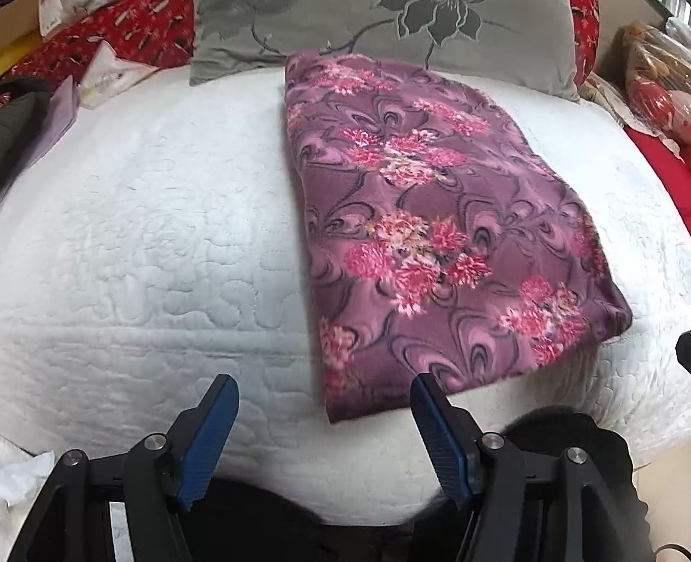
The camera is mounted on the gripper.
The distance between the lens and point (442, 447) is 76 millimetres.
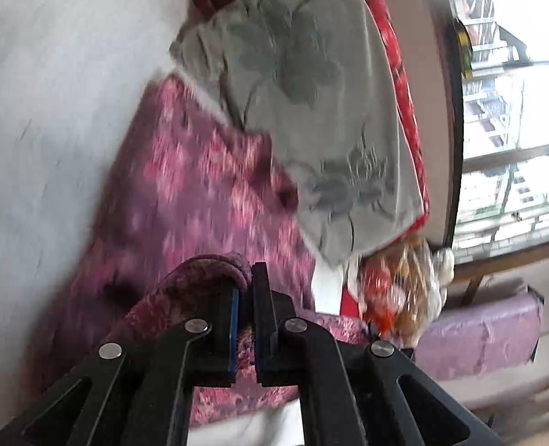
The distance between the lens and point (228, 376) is 68 millimetres.
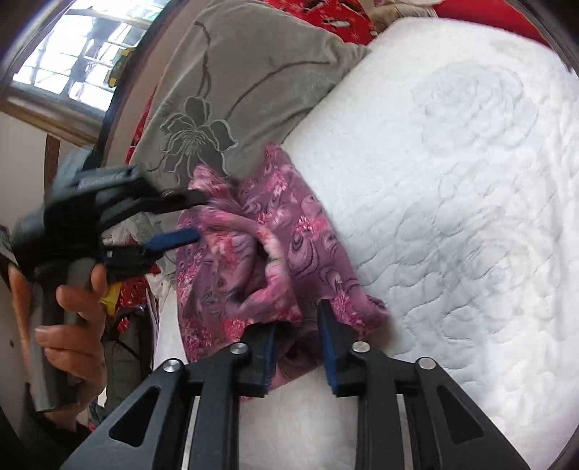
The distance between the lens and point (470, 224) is 84 millimetres.
